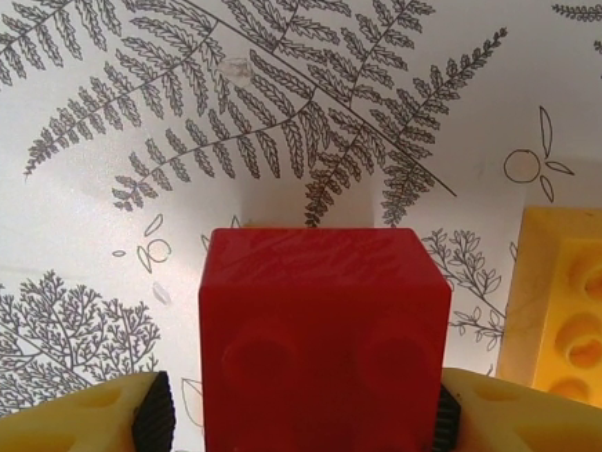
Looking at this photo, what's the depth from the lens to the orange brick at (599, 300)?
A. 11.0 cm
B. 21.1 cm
A

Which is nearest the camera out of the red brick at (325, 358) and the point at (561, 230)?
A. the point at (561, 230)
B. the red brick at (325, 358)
B

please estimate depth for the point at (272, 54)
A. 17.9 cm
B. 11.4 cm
B

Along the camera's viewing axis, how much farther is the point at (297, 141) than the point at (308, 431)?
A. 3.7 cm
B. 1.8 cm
A

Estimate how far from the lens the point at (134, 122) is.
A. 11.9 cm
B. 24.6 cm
A

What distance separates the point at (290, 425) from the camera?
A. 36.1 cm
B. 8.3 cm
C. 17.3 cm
B

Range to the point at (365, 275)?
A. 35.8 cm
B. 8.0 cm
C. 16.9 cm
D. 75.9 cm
B

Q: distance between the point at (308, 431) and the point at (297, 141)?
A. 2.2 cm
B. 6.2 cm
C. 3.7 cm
B

